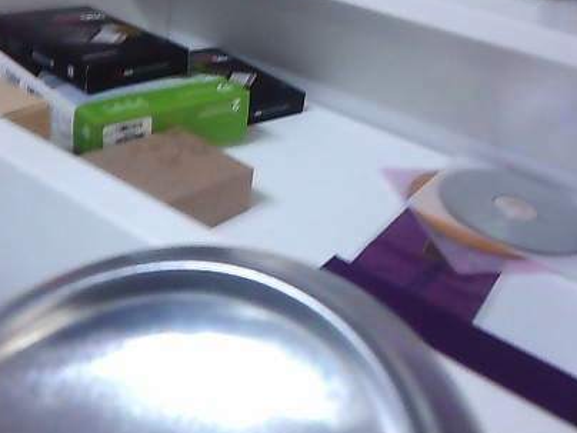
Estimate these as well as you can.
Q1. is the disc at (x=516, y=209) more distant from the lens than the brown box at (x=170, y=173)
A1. yes

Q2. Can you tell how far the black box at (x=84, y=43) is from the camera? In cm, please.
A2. 49.4

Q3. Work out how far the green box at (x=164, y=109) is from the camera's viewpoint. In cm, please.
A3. 47.1

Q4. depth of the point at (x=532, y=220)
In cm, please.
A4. 49.8

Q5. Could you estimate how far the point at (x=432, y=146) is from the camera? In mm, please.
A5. 597

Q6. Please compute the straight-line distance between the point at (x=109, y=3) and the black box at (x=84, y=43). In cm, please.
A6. 16.4

